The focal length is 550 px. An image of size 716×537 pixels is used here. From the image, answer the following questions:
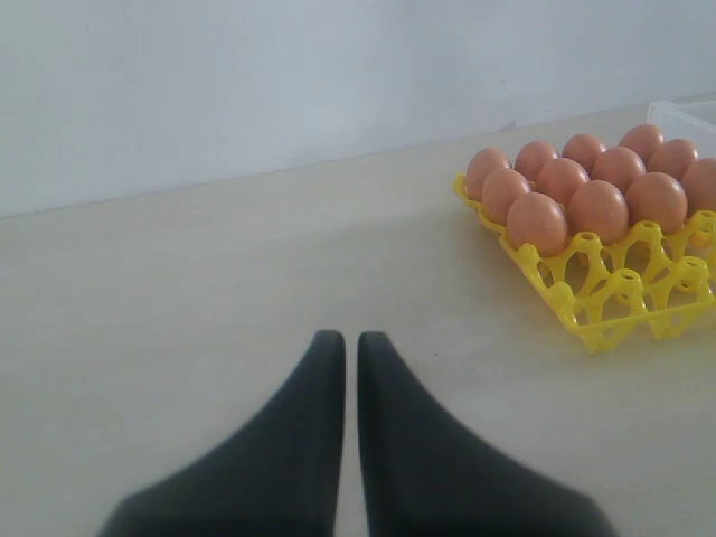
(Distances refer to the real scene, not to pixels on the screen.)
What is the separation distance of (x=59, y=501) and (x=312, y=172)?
0.36 m

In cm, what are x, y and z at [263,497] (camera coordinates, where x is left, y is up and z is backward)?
(0.9, -2.5, -5.6)

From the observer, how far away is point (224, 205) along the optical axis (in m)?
0.49

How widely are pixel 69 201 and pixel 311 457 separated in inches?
20.31

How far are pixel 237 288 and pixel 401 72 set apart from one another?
0.29 metres

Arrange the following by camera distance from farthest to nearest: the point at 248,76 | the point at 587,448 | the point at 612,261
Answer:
1. the point at 248,76
2. the point at 612,261
3. the point at 587,448

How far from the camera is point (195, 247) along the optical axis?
0.42 meters

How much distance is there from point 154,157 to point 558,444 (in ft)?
1.38

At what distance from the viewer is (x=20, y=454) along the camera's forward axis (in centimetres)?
26.1

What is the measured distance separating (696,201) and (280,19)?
13.77 inches

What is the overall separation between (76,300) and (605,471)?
0.33 metres

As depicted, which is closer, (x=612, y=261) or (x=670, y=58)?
(x=612, y=261)

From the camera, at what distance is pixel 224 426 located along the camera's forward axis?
0.26m

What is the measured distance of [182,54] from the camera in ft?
1.55

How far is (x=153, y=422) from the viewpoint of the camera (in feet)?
0.89

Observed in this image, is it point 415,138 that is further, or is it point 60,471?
point 415,138

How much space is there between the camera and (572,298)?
11.29 inches

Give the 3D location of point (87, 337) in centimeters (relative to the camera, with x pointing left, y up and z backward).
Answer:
(16.2, -5.7, -33.6)

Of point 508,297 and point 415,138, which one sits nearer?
point 508,297

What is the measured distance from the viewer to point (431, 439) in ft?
0.24

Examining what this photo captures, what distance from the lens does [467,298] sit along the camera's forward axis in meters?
0.34

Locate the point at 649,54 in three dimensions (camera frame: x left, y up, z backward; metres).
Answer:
(-0.319, 0.206, -0.605)

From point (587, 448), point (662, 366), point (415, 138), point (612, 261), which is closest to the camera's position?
point (587, 448)
